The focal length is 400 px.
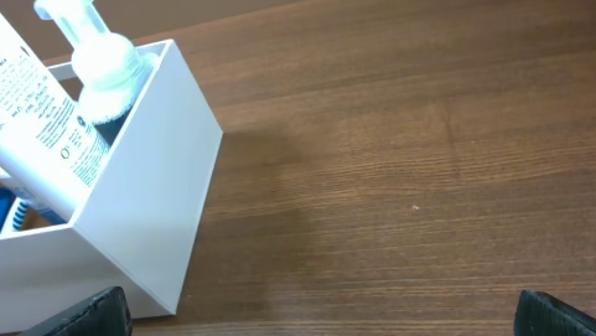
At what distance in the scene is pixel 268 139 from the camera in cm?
37.5

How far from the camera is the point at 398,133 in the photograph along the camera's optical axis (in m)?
0.334

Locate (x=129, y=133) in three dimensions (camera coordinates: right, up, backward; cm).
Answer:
(-10.3, 2.2, -25.7)

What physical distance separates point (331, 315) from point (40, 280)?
0.549ft

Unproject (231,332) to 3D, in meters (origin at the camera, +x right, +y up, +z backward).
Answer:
(-0.040, -0.101, -0.253)

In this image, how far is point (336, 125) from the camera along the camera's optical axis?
0.363 metres

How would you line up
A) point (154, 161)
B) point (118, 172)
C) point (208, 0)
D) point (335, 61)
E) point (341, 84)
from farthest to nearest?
point (208, 0) > point (335, 61) > point (341, 84) > point (154, 161) > point (118, 172)

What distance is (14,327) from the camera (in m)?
0.290

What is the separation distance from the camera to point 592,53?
336 mm

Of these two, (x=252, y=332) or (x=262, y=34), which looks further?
(x=262, y=34)

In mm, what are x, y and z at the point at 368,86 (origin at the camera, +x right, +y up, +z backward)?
(70, 81, -391)

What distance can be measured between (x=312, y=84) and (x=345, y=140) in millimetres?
100

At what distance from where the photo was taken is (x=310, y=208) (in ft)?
0.995

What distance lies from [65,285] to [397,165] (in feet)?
0.760

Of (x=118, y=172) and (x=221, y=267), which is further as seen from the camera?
(x=221, y=267)

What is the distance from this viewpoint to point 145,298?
25.6cm

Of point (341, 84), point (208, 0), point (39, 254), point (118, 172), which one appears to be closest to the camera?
point (39, 254)

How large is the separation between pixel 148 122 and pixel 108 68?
1.80 inches

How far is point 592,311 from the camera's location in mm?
200

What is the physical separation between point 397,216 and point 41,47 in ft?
2.105

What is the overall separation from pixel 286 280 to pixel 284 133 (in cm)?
15.2

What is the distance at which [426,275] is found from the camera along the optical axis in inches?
9.48
